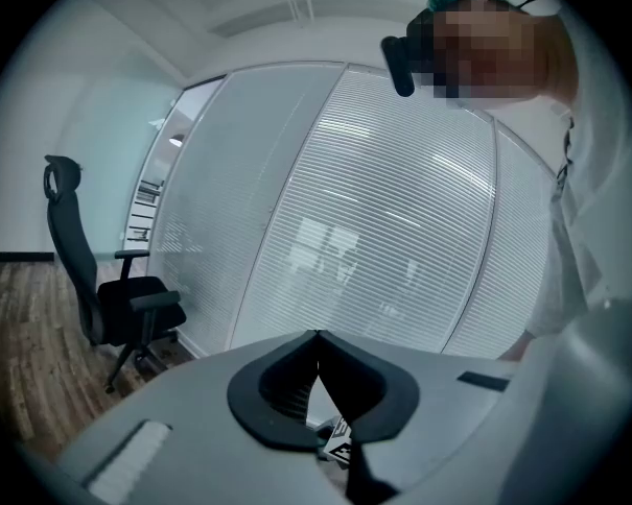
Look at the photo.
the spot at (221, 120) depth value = 90 centimetres
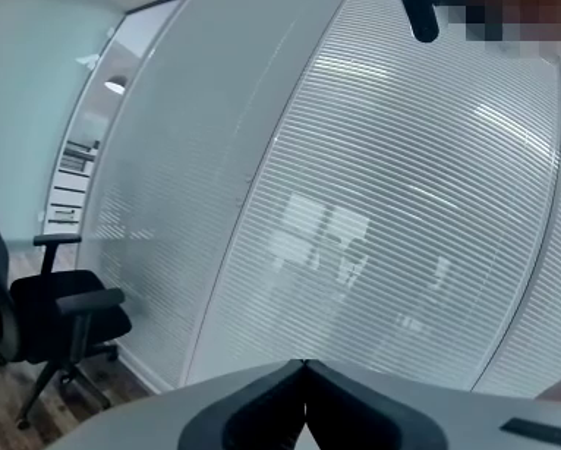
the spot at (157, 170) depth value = 104 centimetres
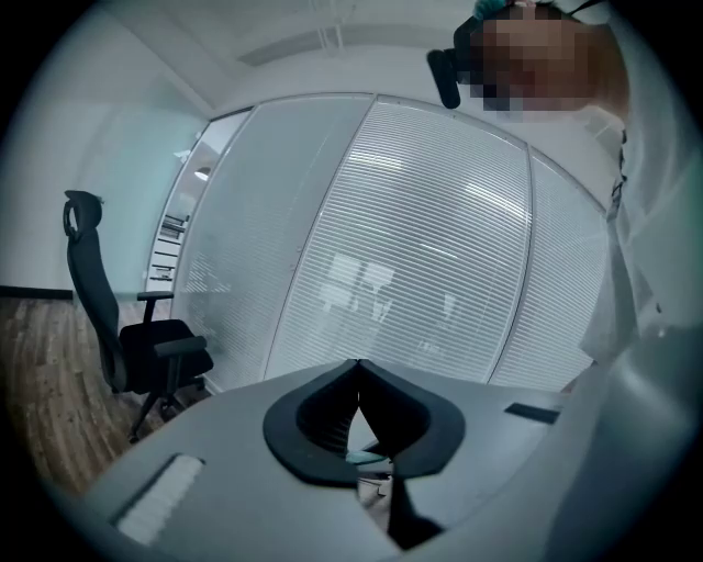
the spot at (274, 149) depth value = 92 centimetres
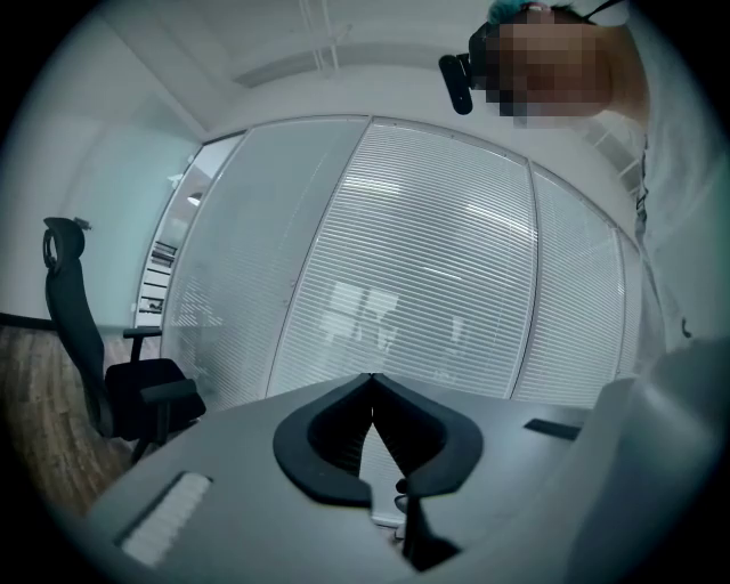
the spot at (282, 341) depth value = 74 centimetres
